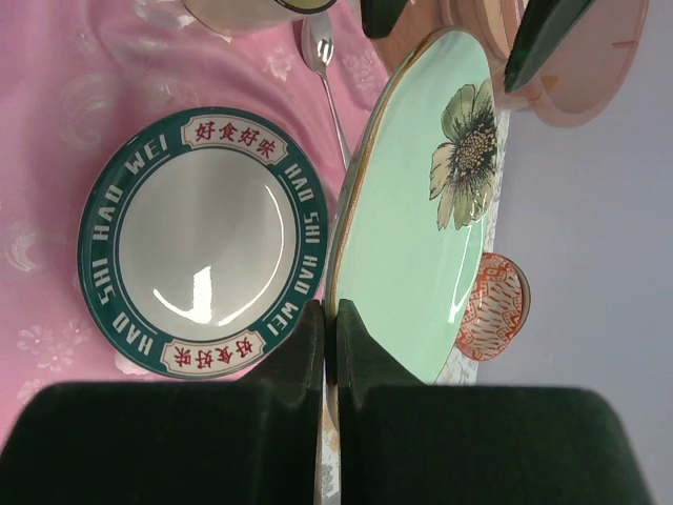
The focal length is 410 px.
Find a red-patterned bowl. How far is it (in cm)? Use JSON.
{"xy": [496, 312], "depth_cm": 48.0}
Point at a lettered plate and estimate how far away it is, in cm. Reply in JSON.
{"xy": [202, 251], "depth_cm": 30.8}
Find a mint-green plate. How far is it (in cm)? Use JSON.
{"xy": [414, 200], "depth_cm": 19.8}
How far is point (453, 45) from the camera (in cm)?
16.6
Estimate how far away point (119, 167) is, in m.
0.245
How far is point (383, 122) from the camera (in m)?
0.142
